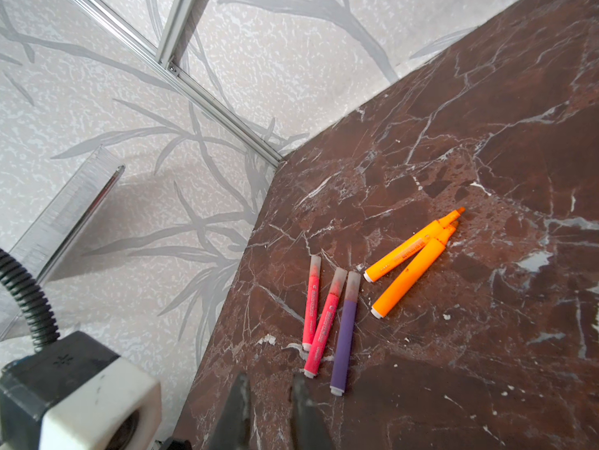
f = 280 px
How long would a straight line from the capped purple pen located at column 345, row 333 to pixel column 85, row 280 be, in cm? Just the number. 52.1
How long would a straight line from pixel column 22, row 69 to pixel column 181, row 330 be, in cm? Just the number. 61.1
How long would a straight line from pixel column 390, row 440 to pixel column 143, row 234 be, in cm? Just the number. 58.0
How long would a straight line from pixel column 595, row 424 to pixel column 463, row 430 be, in cm? Just the number. 7.2
